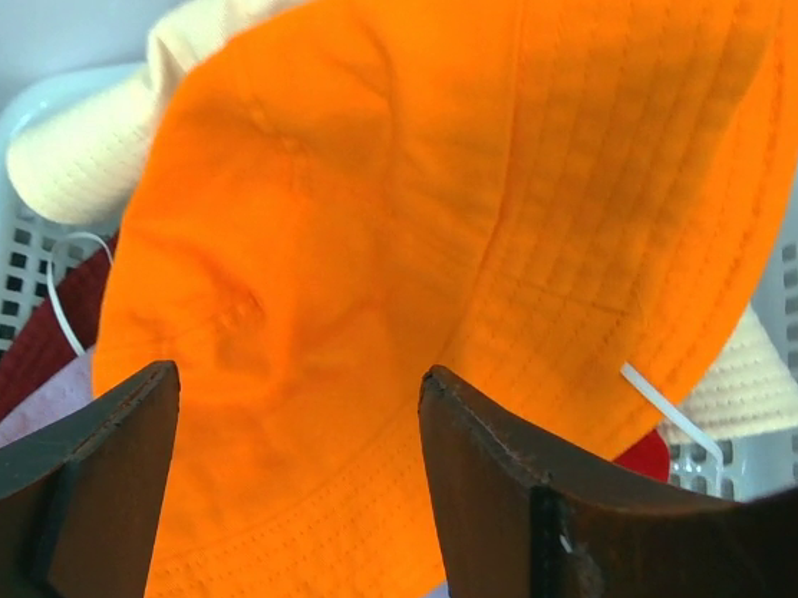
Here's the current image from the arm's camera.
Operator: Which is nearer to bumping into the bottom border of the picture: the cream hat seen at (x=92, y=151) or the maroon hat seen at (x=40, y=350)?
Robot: The maroon hat
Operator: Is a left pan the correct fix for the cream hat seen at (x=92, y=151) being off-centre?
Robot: Yes
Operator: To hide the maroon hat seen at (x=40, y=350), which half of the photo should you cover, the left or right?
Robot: Left
